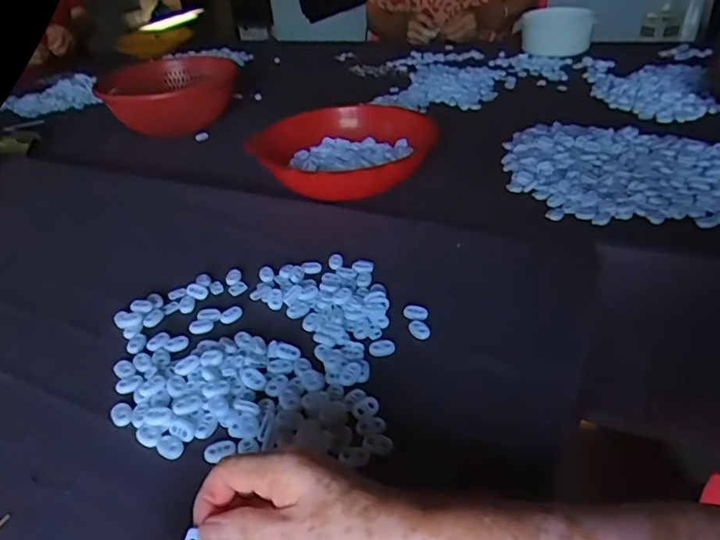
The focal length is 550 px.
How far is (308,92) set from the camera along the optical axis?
4.509 ft

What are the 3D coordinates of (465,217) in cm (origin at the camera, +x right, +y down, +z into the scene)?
(12.6, -6.2, 65.5)

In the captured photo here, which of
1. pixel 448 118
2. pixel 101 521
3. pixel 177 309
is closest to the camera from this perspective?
pixel 101 521

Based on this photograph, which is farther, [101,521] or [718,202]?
[718,202]

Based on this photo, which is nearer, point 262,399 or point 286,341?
point 262,399

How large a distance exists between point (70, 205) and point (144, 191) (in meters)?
0.101

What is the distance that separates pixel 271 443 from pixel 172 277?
27.0cm

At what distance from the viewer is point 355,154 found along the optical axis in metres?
0.802

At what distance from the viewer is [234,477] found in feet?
1.002

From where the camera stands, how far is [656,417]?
2.269 ft

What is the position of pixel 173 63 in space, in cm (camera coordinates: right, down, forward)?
(-36.5, -40.5, 106.3)

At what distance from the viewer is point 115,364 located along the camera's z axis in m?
0.478

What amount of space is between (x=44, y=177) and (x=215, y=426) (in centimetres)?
59.6

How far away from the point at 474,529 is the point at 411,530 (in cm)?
3.4

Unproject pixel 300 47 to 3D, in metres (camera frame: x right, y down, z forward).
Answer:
(-0.153, -0.568, 1.392)

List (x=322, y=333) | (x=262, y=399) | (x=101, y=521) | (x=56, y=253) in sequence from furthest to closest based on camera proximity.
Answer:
(x=56, y=253)
(x=322, y=333)
(x=262, y=399)
(x=101, y=521)

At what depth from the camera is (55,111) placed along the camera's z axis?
3.846 feet

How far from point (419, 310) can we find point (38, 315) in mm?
386

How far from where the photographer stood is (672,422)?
0.689m

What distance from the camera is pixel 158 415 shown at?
42.2cm

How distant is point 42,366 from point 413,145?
551mm

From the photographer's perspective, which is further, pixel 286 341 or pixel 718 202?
pixel 718 202

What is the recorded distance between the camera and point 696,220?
63.0cm
